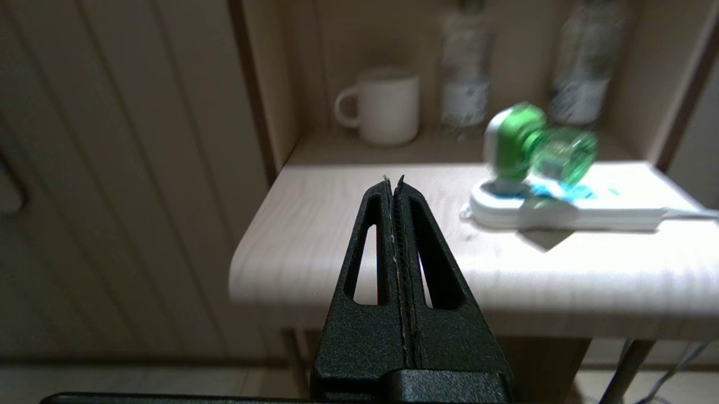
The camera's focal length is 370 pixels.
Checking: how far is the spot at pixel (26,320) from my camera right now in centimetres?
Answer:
about 92.6 centimetres
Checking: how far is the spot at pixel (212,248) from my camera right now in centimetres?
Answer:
about 75.4 centimetres
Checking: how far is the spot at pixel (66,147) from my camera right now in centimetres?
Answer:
about 64.1 centimetres
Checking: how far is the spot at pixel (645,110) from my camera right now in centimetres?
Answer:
about 43.3 centimetres
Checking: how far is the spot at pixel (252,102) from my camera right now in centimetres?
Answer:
about 41.3 centimetres
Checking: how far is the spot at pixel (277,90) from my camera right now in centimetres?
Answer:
about 45.6 centimetres
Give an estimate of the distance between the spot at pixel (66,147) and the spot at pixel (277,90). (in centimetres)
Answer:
about 45.8 centimetres
